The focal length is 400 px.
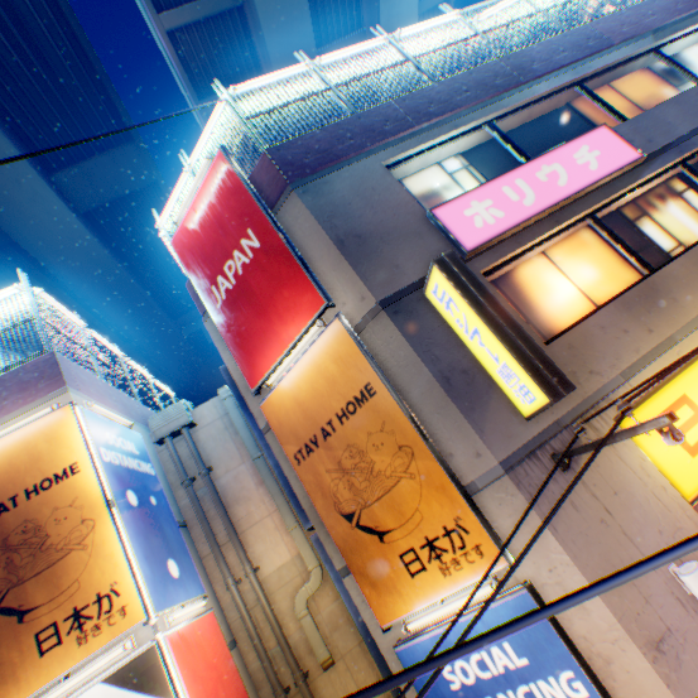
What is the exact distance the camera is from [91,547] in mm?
7414

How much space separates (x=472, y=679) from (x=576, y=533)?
2.58 metres

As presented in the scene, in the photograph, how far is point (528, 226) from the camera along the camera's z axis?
712 centimetres

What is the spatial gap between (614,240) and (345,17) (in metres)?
18.2

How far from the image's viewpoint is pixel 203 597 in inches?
373

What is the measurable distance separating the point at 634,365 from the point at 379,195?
515 cm

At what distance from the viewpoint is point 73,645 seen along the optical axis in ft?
22.5

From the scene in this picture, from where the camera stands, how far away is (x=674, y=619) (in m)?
4.68

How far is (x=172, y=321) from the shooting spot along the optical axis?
30463 mm

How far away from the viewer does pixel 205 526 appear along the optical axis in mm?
10621

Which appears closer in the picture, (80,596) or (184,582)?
(80,596)

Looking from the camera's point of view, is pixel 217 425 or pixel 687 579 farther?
pixel 217 425

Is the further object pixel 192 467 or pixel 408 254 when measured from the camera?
pixel 192 467

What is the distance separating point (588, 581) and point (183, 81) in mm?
21384

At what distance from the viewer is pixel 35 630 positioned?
6940mm

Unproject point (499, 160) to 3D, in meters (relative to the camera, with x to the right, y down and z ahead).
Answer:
(3.37, -4.20, 8.71)

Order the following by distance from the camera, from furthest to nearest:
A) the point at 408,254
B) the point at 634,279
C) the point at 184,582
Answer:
the point at 184,582 → the point at 634,279 → the point at 408,254

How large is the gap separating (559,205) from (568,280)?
1.41m

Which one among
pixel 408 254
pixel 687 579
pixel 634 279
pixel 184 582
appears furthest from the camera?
pixel 184 582

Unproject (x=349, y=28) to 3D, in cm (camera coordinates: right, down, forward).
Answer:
(4, -1525, 1880)

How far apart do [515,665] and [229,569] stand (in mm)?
7242

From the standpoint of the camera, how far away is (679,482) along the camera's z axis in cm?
542

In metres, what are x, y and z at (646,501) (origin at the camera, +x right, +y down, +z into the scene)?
(3.97, 2.03, 5.21)
